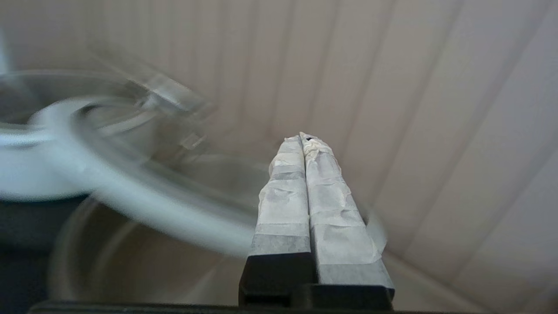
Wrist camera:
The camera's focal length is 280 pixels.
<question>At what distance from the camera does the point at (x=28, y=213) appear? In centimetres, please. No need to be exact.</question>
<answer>It's roughly 43 centimetres from the lens.</answer>
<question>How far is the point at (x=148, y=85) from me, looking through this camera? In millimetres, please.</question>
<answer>About 643 millimetres.</answer>
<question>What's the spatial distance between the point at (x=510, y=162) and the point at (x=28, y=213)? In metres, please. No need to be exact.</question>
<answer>~0.67 metres</answer>
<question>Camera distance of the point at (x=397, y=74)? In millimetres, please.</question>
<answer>It's about 368 millimetres away.</answer>
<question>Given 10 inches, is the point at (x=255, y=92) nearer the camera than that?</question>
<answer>no</answer>
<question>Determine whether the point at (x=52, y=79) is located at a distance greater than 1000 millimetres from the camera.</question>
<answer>no</answer>
